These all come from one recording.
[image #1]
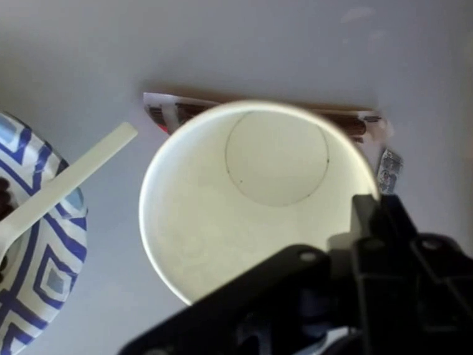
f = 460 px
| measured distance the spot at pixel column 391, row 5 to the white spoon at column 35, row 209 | 379 mm |
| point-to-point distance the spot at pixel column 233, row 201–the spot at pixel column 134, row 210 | 116 mm |
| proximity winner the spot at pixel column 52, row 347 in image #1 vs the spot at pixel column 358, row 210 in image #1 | the spot at pixel column 358, row 210 in image #1 |
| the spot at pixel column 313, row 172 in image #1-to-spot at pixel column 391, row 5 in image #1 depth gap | 224 mm |
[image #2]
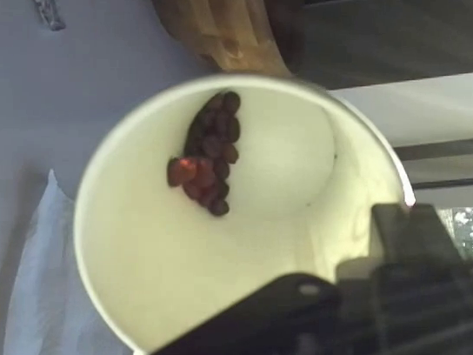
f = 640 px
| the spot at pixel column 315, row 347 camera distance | 118 mm |
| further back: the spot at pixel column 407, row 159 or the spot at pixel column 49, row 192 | the spot at pixel column 407, row 159 |
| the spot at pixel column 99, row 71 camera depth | 626 mm |
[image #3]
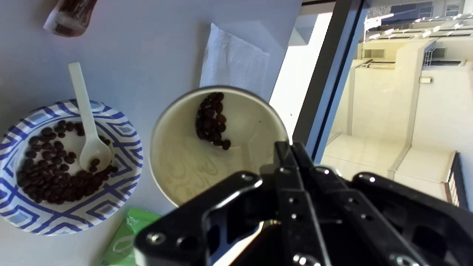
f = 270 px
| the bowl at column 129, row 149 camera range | 347 mm |
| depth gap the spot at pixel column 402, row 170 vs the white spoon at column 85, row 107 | 4120 mm |
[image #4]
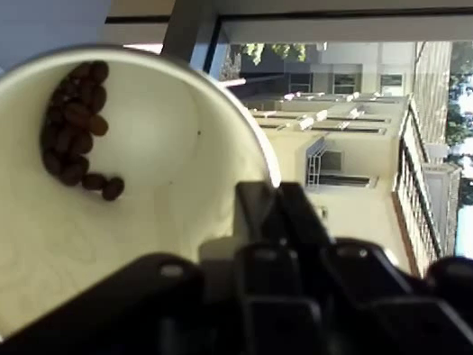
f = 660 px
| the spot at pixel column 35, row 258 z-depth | 213 mm |
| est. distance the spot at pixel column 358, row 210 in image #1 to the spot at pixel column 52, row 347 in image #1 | 242 mm |
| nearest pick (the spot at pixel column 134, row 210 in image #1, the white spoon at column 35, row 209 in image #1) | the white spoon at column 35, row 209 in image #1 |
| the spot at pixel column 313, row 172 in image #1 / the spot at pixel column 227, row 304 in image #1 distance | 139 mm |
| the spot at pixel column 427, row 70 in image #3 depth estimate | 4566 mm |
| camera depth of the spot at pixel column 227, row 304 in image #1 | 101 mm |
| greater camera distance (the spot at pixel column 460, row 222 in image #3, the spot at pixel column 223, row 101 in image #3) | the spot at pixel column 223, row 101 in image #3 |
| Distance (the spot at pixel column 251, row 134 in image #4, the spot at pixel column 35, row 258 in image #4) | 84 mm |
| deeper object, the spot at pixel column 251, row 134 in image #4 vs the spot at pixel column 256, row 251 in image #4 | the spot at pixel column 251, row 134 in image #4 |
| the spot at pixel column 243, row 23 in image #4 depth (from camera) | 923 mm |
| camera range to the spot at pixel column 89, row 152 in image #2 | 597 mm |
